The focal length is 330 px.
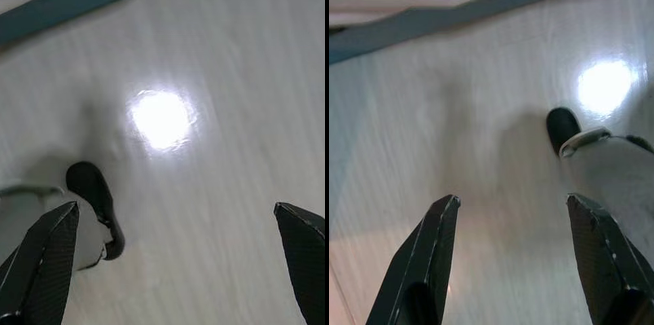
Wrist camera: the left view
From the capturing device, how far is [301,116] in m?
0.607

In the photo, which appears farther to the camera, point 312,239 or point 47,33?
point 47,33

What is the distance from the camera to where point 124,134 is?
0.583 meters

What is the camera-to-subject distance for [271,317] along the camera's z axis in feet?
2.134

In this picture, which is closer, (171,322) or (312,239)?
(312,239)

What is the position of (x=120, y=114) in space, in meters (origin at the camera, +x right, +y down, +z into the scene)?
(-0.073, -0.084, 0.578)

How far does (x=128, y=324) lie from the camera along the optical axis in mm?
629

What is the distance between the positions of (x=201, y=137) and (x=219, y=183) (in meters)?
0.091

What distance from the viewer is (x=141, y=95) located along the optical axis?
1.893ft

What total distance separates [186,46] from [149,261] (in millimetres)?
394

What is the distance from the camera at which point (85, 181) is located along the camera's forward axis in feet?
1.816

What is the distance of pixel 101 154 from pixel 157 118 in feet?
0.386

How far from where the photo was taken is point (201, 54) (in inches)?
22.75

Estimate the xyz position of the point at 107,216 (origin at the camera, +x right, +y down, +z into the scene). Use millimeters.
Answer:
(-96, 94, 577)

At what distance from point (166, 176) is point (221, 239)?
0.530ft

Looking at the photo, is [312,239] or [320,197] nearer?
[312,239]

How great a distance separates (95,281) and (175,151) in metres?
0.286

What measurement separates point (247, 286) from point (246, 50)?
43.7 cm

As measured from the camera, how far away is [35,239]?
0.084 metres

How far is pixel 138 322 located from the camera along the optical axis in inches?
24.79

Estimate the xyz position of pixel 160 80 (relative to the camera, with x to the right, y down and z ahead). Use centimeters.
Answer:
(-0.3, -14.3, 57.7)
